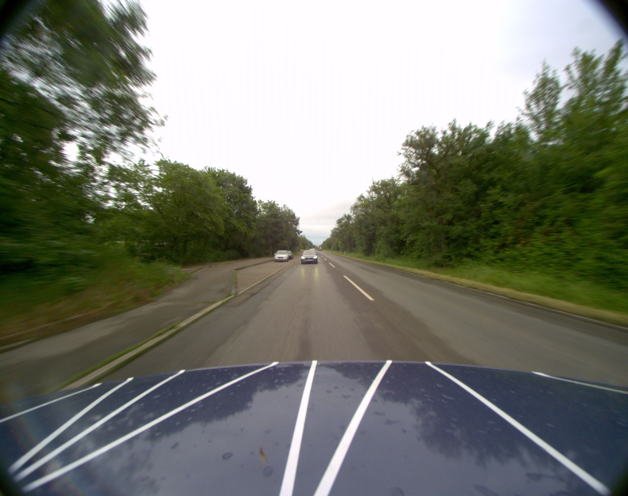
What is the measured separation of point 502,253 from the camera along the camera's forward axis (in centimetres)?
1144

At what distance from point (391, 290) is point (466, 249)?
893 cm

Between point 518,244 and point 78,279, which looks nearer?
point 78,279

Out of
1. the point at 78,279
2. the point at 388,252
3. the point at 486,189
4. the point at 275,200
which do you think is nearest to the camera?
the point at 78,279

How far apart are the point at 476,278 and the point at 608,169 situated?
670cm

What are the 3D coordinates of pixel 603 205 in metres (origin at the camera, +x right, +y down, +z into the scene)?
(10.89, -1.68, 8.32)

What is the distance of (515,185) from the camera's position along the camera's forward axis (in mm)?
12463

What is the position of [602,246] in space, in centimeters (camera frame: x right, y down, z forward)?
(930, -14, 715)

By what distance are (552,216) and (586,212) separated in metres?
1.15

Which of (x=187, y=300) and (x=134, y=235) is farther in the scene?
(x=134, y=235)

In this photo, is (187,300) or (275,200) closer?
(187,300)

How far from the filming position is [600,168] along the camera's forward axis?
9.39 m

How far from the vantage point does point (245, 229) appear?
3541cm

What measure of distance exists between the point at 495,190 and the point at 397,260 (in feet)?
37.6

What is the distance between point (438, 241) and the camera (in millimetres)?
15391

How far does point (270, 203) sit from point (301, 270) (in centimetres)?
3479

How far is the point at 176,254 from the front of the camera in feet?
79.4

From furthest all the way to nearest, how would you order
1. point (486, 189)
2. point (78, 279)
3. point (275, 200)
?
1. point (275, 200)
2. point (486, 189)
3. point (78, 279)

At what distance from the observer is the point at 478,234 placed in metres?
13.3

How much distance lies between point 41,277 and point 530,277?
16173mm

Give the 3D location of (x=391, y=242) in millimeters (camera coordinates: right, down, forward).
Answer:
(8798, -939, 25476)

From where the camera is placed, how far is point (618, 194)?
25.2 ft

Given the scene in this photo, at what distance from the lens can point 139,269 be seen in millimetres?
6827
